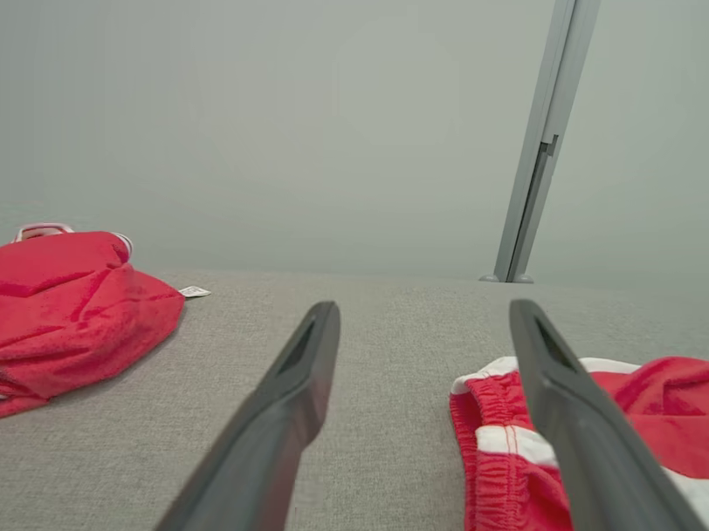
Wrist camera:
(1) Looking at this photo, what's the depth of the surface at (34,526)?
a: 105 mm
b: 211 mm
Solution: b: 211 mm
(2) Find the distance between the surface at (561,137) and the camera.
a: 1178 mm
b: 380 mm
c: 2072 mm
d: 669 mm
Solution: d: 669 mm
(3) Find the depth of the surface at (523,495).
a: 77 mm
b: 166 mm
c: 36 mm
Solution: b: 166 mm
(4) is the surface at (405,147) behind the surface at (29,259) depth-wise
a: Yes
b: No
Solution: a: Yes
